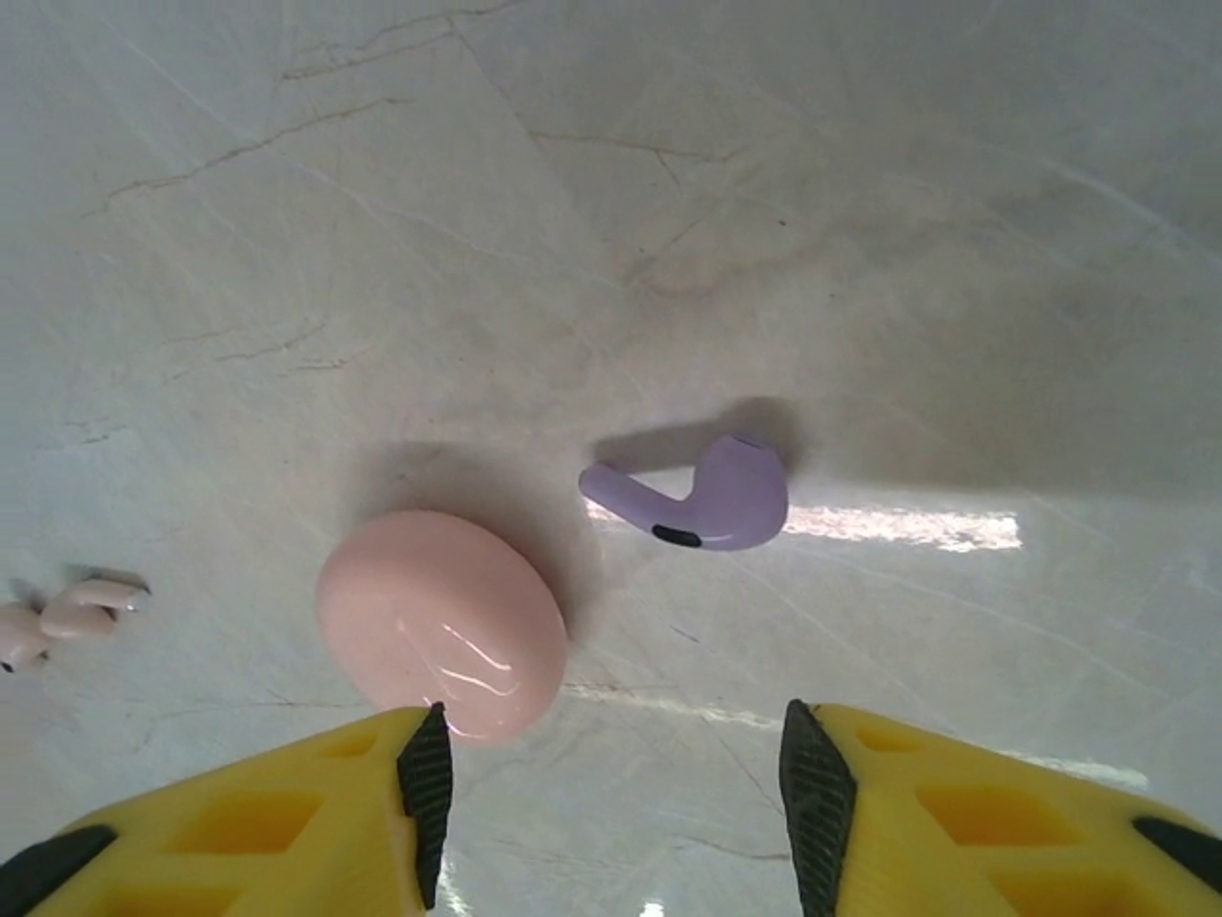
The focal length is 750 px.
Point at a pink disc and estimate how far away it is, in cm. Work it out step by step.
Pixel: (434, 612)
Opposite edges: (322, 576), (563, 667)
Size in pixels = sqrt((563 - 322)**2 + (667 - 576)**2) = 258 px
Physical size ~ 4.7 cm
Depth = focal length * physical size / size in pixels = 750 * 4.7 / 258 = 13.7 cm
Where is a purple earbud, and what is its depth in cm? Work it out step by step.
Pixel: (736, 507)
Opposite edges: (623, 517), (785, 481)
Size in pixels = sqrt((785 - 623)**2 + (517 - 481)**2) = 166 px
Physical size ~ 2.6 cm
Depth = focal length * physical size / size in pixels = 750 * 2.6 / 166 = 11.7 cm
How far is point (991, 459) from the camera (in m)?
0.102
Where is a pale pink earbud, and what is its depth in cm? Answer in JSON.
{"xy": [83, 610], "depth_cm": 19.5}
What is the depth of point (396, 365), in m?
0.128
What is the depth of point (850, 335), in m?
0.100
